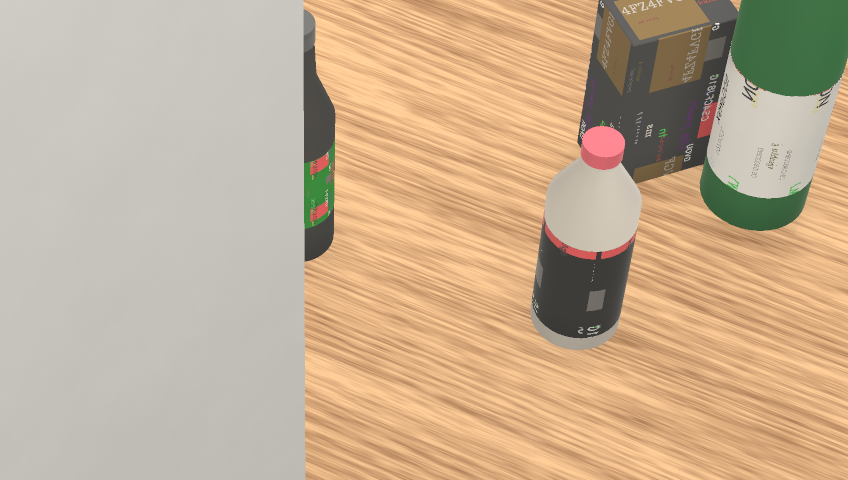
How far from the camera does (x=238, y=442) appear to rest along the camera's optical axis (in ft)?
3.96

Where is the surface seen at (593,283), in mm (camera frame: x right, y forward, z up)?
(125, 1421, -32)

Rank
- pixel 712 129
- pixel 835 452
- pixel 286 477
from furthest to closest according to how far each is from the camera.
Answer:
pixel 712 129 → pixel 835 452 → pixel 286 477

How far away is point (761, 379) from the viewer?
4.830 feet

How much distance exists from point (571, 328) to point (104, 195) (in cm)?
58.8

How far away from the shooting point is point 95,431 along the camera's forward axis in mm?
1071

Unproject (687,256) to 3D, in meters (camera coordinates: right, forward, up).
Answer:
(0.211, 1.549, -0.013)

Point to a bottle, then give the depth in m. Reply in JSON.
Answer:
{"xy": [586, 245], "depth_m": 1.389}

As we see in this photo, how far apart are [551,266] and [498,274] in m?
0.11

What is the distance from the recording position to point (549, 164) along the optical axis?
1.61 m

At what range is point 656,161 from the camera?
62.39 inches

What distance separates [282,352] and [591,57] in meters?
0.48

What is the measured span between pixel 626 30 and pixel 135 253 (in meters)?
0.59

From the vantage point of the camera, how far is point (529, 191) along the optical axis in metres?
1.59

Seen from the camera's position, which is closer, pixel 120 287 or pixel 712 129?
pixel 120 287

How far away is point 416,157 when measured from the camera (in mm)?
1606

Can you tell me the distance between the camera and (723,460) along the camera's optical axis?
1.42 metres

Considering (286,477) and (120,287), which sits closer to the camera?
(120,287)
